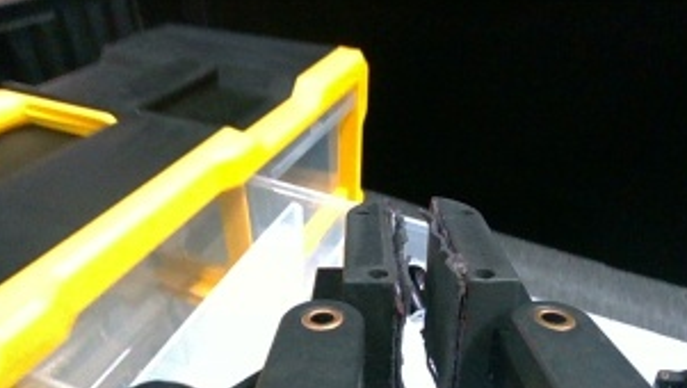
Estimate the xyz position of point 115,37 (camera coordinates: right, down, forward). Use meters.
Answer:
(-0.945, -0.646, 2.130)

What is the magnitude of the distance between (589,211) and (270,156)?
1306 mm

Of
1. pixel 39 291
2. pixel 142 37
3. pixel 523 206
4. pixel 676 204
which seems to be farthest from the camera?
pixel 523 206

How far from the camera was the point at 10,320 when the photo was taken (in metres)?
0.130

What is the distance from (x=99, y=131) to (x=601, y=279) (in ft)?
4.784

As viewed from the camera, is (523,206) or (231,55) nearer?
(231,55)

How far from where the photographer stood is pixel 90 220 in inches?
6.61

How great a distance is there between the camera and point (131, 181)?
0.617 ft

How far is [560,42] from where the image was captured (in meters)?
1.154

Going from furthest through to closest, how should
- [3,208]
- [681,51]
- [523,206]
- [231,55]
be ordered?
1. [523,206]
2. [681,51]
3. [231,55]
4. [3,208]

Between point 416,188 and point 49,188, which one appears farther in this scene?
point 416,188

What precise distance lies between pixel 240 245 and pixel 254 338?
0.055m

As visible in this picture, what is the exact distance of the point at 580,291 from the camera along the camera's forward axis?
1.337 metres

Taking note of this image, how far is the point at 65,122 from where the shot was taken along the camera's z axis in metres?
0.246

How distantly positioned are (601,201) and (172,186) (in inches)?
53.07

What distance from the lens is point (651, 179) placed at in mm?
1208

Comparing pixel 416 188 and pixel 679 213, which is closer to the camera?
pixel 679 213

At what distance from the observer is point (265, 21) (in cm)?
150.4

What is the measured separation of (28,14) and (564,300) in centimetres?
143.3

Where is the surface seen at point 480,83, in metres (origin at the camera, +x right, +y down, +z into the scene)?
(0.357, -0.286, 1.293)

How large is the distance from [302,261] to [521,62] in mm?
1139

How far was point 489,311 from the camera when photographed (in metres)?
0.077

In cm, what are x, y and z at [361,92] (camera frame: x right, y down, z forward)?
(1.2, -6.5, 32.5)
